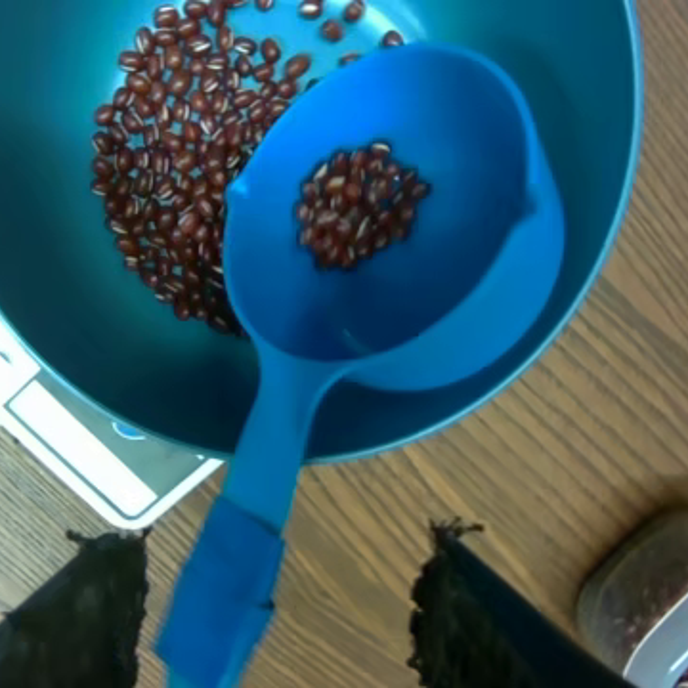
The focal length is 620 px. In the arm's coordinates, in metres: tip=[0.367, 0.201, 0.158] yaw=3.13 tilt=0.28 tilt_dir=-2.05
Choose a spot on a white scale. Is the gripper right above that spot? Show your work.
White scale: at (132, 474)
Going straight down, the gripper lands at: (272, 494)
Gap right in the image ≈ -0.043 m
Gap up in the image ≈ -0.044 m, after correcting for the viewing angle (in raw pixels, the point is above the landing spot)
Image right, in the arm's axes = (cos(yaw), sin(yaw)) = (cos(3.13), sin(3.13)) = (-1.000, 0.012)
Image up, in the arm's axes = (-sin(yaw), cos(yaw)) = (-0.012, -1.000)
Move = gap right × image right + gap up × image up = -0.043 × (-1.000, 0.012) + (-0.044) × (-0.012, -1.000) = (0.044, 0.043) m
New position = tip + move = (0.367, 0.201) + (0.044, 0.043) = (0.411, 0.244) m
Distance to move = √(0.044² + 0.043²) = 0.062 m
Lined up (within 0.02 m)? 0.062 ≥ 0.02, so no
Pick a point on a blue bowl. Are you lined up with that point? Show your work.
Blue bowl: at (18, 58)
Going straight down, the gripper lands at: (272, 494)
Gap right in the image ≈ -0.062 m
Gap up in the image ≈ 0.095 m
Image right, in the arm's axes = (cos(yaw), sin(yaw)) = (cos(3.13), sin(3.13)) = (-1.000, 0.012)
Image up, in the arm's axes = (-sin(yaw), cos(yaw)) = (-0.012, -1.000)
Move = gap right × image right + gap up × image up = -0.062 × (-1.000, 0.012) + 0.095 × (-0.012, -1.000) = (0.061, -0.096) m
New position = tip + move = (0.367, 0.201) + (0.061, -0.096) = (0.428, 0.105) m
Distance to move = √(0.061² + (-0.096)²) = 0.114 m
Lined up (within 0.02 m)? 0.114 ≥ 0.02, so no
